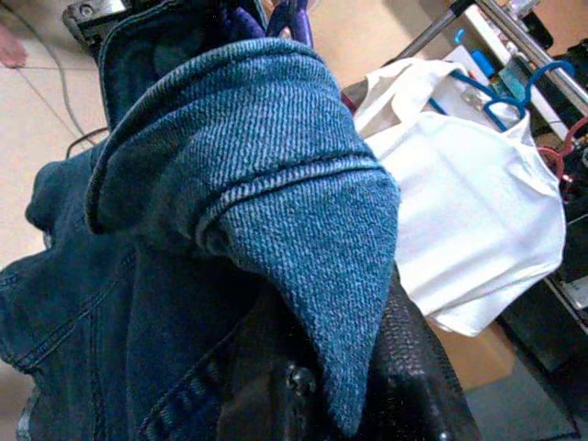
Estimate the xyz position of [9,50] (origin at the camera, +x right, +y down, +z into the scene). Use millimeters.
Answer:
(-807, -474, 1043)

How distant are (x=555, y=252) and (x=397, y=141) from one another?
31.5 cm

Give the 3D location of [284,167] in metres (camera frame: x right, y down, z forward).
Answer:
(-0.002, -0.009, 0.064)

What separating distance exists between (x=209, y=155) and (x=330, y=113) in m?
0.03

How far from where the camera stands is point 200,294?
0.347 ft

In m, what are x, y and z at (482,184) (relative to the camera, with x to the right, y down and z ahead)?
(0.282, -0.049, 0.549)

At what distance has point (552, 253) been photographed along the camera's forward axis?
0.58 m

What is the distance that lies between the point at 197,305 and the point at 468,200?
547mm

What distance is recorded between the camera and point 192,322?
0.11m

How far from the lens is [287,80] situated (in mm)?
73

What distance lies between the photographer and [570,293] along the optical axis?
1.05 metres

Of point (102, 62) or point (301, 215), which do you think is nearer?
point (301, 215)

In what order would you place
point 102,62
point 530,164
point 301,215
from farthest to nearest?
1. point 530,164
2. point 102,62
3. point 301,215

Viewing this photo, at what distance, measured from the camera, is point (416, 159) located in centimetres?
54.8

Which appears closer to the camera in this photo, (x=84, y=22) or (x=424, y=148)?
(x=84, y=22)

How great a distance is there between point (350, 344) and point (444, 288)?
638mm

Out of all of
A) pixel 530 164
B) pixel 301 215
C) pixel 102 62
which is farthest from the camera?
pixel 530 164

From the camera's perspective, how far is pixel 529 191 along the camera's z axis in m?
0.54

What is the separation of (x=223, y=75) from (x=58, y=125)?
1156 mm

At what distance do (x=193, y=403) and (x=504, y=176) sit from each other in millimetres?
565

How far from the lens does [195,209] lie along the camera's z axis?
2.74 inches

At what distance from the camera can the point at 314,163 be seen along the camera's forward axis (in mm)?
65

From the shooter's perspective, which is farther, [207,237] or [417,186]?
[417,186]
